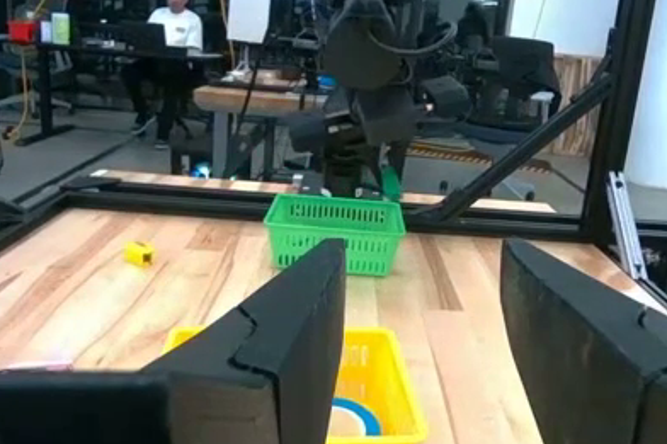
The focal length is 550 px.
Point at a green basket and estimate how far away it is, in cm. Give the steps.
Pixel: (375, 242)
Endpoints: (269, 229), (399, 240)
Size in pixels = √((399 − 269)² + (240 − 229)²) = 130 px
Actual size ≈ 14.2 cm
Distance = focal length × actual size ÷ size in pixels = 550 × 14.2 ÷ 130 = 60.1 cm
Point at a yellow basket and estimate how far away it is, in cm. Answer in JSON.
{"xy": [375, 381], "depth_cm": 38.7}
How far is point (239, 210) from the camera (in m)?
0.76
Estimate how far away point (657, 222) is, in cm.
83.6
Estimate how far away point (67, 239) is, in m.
0.63
